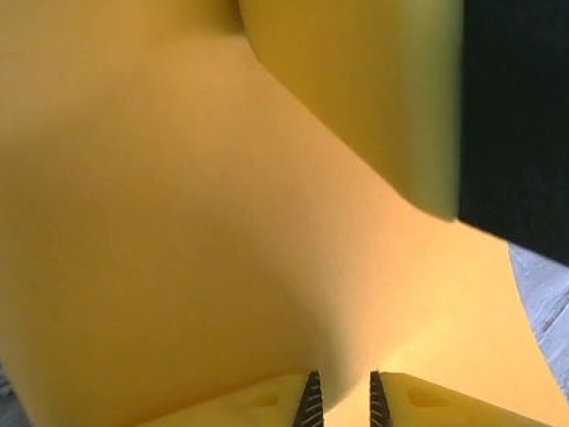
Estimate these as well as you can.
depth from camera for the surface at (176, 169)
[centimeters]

Around 7 centimeters.

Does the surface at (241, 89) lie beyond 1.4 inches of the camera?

Yes.

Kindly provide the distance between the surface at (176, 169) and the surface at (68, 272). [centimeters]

That's roughly 2 centimeters.

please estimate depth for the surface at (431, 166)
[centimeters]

It's 4 centimeters away.

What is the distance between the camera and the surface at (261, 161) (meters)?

It's about 0.08 meters away.

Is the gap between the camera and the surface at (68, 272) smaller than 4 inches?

Yes.

